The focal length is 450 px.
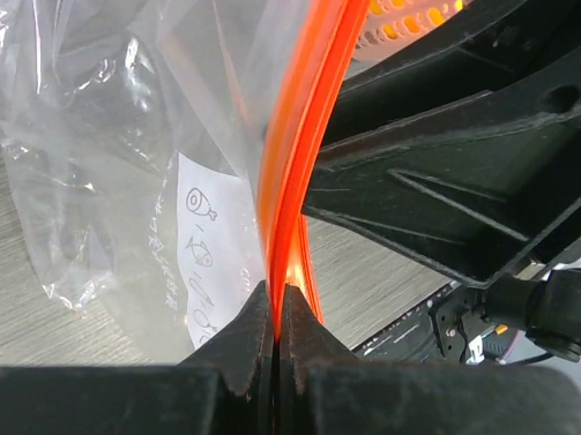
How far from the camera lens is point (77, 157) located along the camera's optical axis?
0.992 ft

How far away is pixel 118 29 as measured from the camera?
30.7 cm

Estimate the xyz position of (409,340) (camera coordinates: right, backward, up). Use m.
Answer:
(0.131, -0.496, -0.137)

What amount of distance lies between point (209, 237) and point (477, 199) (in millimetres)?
230

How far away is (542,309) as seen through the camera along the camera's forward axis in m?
0.462

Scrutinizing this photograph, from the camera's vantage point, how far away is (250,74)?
32.0 centimetres

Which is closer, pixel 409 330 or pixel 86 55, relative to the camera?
pixel 86 55

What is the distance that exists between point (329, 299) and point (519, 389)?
40.5cm

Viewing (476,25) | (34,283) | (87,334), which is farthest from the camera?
(87,334)

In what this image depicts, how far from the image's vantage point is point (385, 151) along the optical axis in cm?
12.8

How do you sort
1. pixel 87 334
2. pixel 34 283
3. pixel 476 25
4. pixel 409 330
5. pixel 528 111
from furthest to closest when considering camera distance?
pixel 409 330
pixel 87 334
pixel 34 283
pixel 476 25
pixel 528 111

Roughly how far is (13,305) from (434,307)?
41.2cm

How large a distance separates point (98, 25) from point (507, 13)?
0.262m

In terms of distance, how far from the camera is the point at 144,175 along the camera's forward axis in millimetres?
320

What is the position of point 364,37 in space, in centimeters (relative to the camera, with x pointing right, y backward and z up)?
(5.9, -36.8, 14.3)

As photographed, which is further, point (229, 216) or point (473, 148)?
point (229, 216)

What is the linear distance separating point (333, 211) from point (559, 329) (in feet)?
1.327

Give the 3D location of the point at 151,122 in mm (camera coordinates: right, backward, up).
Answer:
(-97, -317, 66)

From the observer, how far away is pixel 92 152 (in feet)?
1.006

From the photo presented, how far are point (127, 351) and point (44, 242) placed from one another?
0.330 ft

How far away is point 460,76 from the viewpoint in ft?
0.484

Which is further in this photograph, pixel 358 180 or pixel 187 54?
pixel 187 54

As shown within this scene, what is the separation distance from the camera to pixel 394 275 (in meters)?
0.476
